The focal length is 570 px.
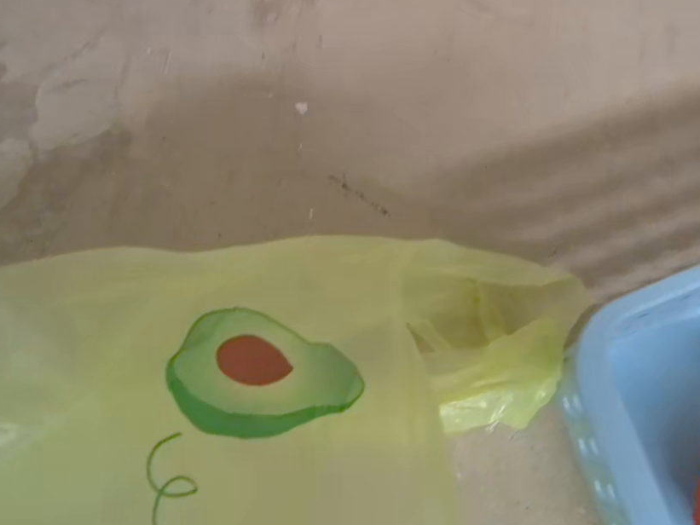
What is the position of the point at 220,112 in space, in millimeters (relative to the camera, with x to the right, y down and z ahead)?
(-53, -60, 268)

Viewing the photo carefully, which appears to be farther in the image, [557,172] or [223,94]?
[223,94]

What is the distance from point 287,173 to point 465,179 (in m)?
0.077

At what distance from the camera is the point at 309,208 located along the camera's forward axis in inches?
9.95

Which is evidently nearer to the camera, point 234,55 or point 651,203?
point 651,203

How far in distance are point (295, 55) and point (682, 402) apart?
0.220 m

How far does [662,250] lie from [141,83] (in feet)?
0.785

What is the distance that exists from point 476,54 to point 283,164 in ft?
0.332

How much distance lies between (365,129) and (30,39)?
0.151m

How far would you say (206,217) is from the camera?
255 millimetres

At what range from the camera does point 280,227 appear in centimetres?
25.1

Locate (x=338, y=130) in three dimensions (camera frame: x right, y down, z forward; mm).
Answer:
(-3, -54, 262)

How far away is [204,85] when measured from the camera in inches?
10.74

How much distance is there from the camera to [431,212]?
24.7cm

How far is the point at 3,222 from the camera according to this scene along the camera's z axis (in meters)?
0.262

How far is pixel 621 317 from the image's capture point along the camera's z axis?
0.145 m

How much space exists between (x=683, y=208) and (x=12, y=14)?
309 mm

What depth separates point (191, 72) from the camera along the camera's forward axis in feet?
0.902

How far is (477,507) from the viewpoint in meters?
0.211

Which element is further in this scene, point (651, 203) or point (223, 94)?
point (223, 94)

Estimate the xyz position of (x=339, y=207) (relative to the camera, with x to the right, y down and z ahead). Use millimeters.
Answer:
(-2, -21, 251)
